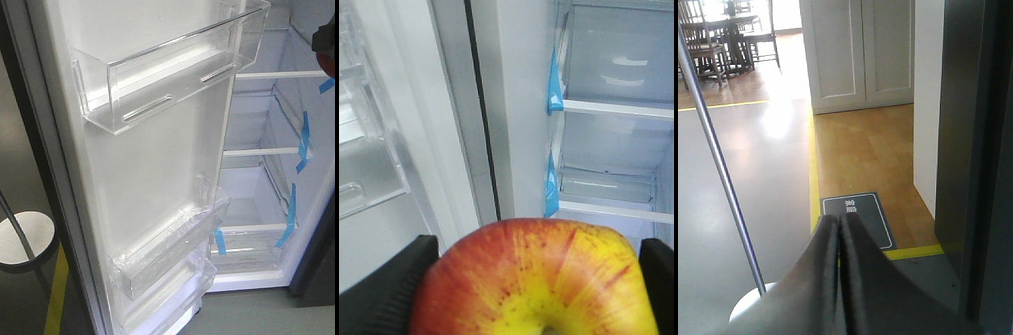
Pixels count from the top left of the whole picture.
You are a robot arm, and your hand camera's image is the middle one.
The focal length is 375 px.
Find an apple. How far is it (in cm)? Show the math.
Position in the image: (538, 297)
Opposite edges: (419, 291), (646, 291)
Span in pixels = 646 − 419 = 227 px
Actual span ≈ 5.8 cm
Distance from the camera = focal length × actual span ÷ span in pixels = 375 × 5.8 ÷ 227 = 9.6 cm
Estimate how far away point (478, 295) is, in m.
0.089
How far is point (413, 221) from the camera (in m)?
0.367
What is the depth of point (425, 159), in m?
0.273
